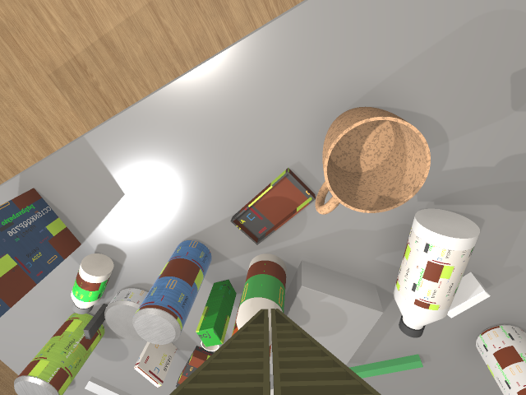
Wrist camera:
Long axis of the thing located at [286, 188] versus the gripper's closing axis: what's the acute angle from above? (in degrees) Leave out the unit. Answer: 44
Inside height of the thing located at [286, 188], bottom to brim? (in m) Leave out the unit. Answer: 0.011
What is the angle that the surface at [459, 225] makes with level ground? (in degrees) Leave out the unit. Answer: 90
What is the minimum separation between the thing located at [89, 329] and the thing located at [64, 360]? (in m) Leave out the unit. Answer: 0.020
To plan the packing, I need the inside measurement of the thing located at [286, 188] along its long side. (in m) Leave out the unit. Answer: 0.097
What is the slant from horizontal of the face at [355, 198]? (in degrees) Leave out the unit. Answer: 88
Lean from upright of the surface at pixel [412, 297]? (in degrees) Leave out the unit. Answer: 47
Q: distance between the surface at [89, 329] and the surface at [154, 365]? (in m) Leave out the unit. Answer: 0.114
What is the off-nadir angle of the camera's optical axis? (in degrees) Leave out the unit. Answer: 27
